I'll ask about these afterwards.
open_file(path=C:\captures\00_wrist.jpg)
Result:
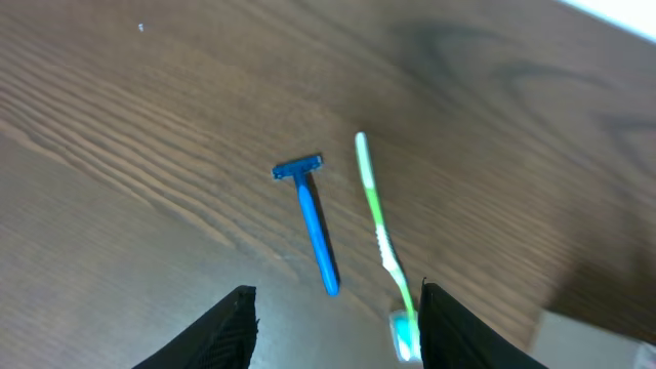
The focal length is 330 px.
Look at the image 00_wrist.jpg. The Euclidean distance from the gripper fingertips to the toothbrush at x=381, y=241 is 7 inches.
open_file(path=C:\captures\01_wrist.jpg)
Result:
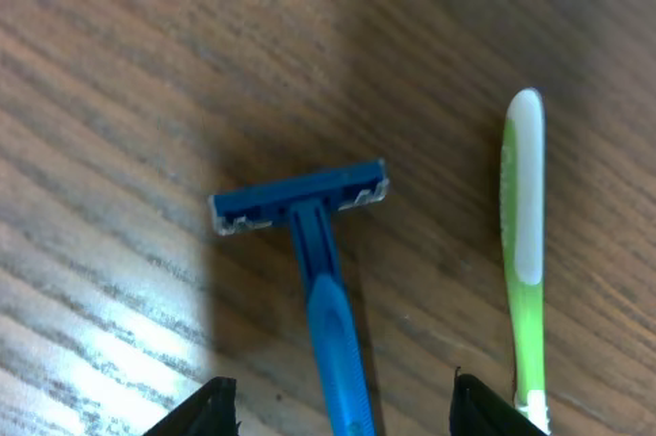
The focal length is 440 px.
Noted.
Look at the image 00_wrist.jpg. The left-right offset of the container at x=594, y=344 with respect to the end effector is 7 inches to the right.
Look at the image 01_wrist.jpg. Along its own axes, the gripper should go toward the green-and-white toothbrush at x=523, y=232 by 2 inches to the right and 1 inch up.
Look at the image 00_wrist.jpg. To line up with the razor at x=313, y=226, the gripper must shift left.
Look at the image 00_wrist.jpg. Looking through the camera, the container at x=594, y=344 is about 9 inches away.
